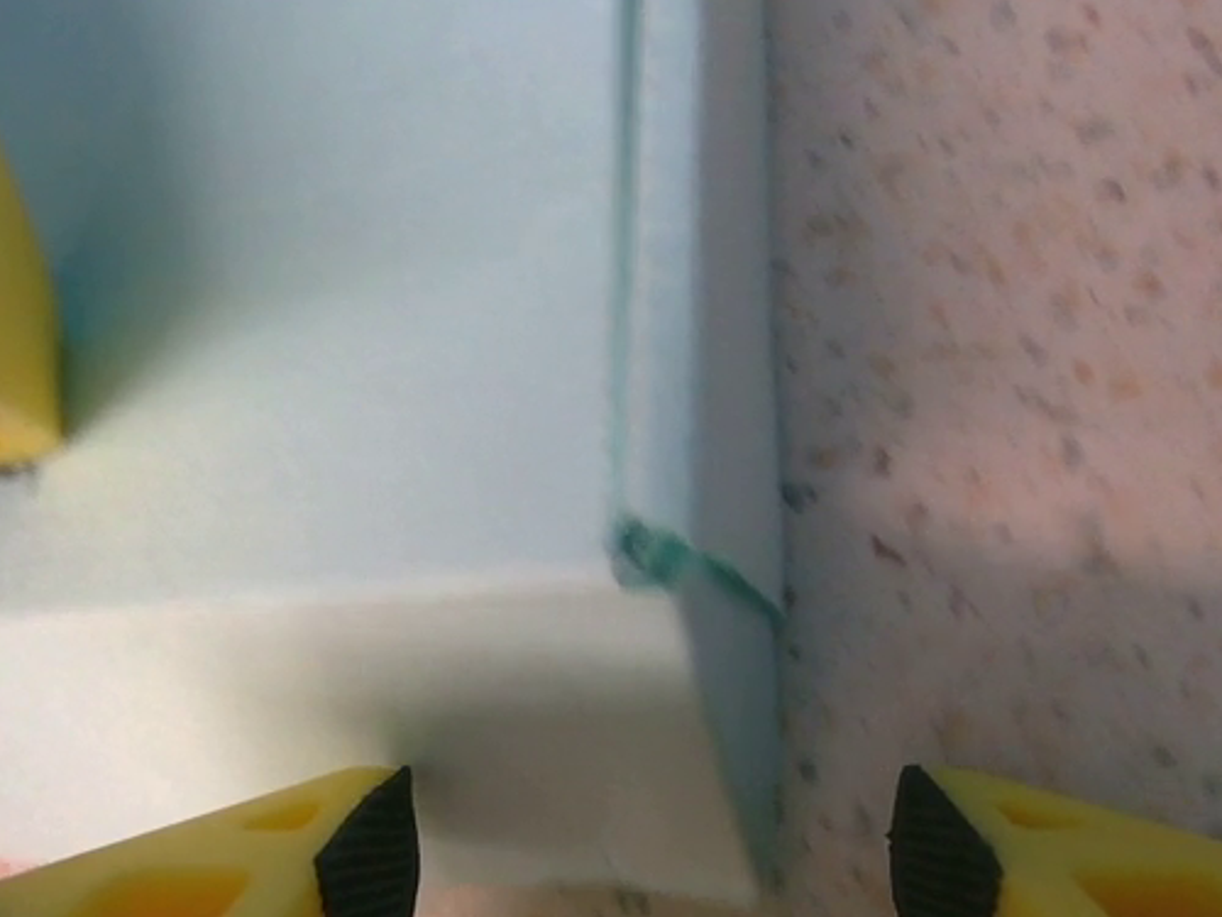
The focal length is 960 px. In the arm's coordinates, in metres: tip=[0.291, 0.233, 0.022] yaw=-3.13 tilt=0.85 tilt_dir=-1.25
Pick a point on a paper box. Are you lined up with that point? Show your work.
Paper box: pixel (387, 152)
Where the gripper would land if lowered vertically: (653, 817)
Gap right in the picture ≈ -0.015 m
Gap up in the picture ≈ 0.060 m
Picture right, in the arm's axes = (cos(yaw), sin(yaw)) = (cos(-3.13), sin(-3.13)) = (-1.000, -0.012)
Picture up, in the arm's axes = (-sin(yaw), cos(yaw)) = (0.012, -1.000)
Move = gap right · picture right + gap up · picture up = -0.015 · (-1.000, -0.012) + 0.060 · (0.012, -1.000) = (0.016, -0.060) m
Goal = tip + move = (0.291, 0.233) + (0.016, -0.060) = (0.307, 0.173) m
Distance to move = √(0.016² + (-0.060)²) = 0.062 m
Lined up (within 0.02 m)? 0.062 ≥ 0.02, so no
